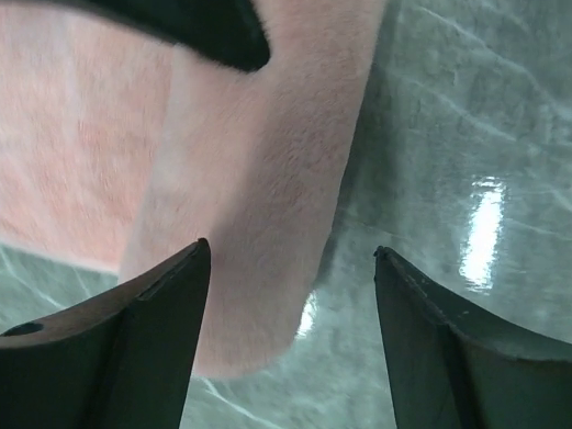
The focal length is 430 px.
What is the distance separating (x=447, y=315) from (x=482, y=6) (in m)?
0.160

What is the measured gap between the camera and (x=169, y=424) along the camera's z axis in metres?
0.113

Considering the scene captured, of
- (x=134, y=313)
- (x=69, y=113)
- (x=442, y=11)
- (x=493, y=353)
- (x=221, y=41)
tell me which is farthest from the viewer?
(x=69, y=113)

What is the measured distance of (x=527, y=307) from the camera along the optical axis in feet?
0.670

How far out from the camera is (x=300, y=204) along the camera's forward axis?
173 millimetres

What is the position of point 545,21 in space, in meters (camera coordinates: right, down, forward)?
(0.114, -0.085, 0.178)

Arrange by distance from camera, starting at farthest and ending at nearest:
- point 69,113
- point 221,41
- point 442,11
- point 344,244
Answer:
1. point 69,113
2. point 344,244
3. point 442,11
4. point 221,41

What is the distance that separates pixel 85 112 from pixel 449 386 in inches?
9.24

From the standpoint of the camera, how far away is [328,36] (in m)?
0.160

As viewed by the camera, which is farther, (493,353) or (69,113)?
(69,113)

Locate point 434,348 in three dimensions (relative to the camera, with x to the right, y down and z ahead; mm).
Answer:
(28, 25, 79)

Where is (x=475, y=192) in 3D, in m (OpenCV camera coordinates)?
(0.091, -0.010, 0.200)

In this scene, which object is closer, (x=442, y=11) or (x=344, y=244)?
(x=442, y=11)

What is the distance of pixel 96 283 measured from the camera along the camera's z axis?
0.856 ft

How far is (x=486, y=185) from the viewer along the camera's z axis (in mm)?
198

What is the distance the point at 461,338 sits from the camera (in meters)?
0.072

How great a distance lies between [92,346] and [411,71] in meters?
0.177

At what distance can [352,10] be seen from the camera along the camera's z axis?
15.9 centimetres

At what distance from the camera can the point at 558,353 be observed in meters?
0.061

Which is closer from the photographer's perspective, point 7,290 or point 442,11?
point 442,11

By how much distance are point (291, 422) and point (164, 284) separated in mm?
179

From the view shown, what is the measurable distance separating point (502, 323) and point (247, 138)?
0.359 feet

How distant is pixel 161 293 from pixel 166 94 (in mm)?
150
